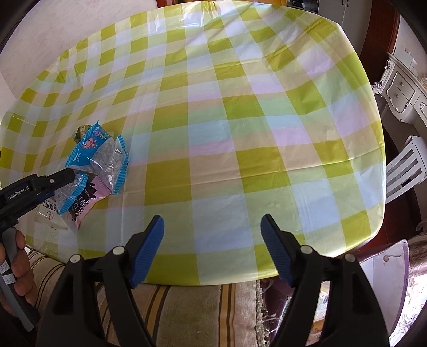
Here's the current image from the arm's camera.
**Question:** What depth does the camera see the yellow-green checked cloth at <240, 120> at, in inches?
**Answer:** 8.7 inches

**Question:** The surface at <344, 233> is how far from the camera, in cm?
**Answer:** 13.9 centimetres

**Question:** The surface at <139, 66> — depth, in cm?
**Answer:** 32.8 centimetres

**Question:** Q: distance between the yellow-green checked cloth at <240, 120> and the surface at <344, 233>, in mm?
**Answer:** 205 millimetres

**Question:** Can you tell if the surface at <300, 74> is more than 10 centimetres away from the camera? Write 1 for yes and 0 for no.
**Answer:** 1

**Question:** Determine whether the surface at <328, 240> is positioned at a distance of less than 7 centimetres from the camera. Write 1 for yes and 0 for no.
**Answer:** 0

